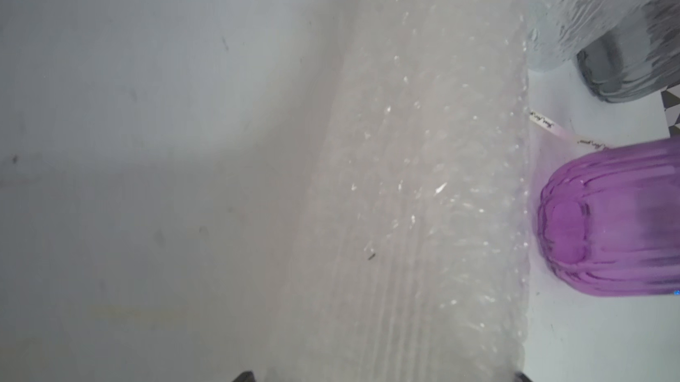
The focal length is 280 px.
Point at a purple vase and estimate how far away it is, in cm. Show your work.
Position in the image: (639, 213)
Edge pixels: (636, 145), (641, 294)
Apparent size = sqrt((641 - 636)**2 + (294 - 145)**2) = 149 px
True size ~ 9.3 cm
Depth = focal length * true size / apparent size = 280 * 9.3 / 149 = 17.5 cm
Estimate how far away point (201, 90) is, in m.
0.121
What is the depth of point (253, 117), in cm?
13.0
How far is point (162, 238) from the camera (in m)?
0.110
